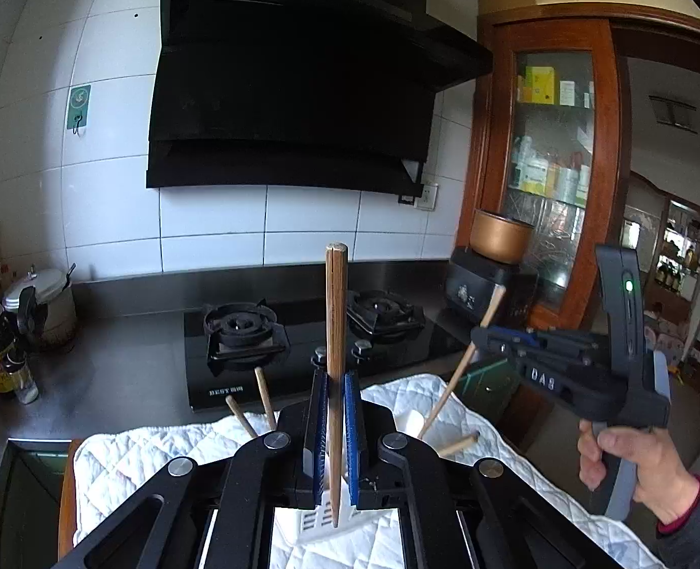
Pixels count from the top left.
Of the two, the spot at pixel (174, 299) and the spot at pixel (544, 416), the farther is the spot at pixel (544, 416).
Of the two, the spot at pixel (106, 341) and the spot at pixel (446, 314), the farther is the spot at pixel (446, 314).
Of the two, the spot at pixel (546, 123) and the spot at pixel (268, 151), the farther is the spot at pixel (546, 123).
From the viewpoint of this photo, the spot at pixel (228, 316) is 773 mm away.
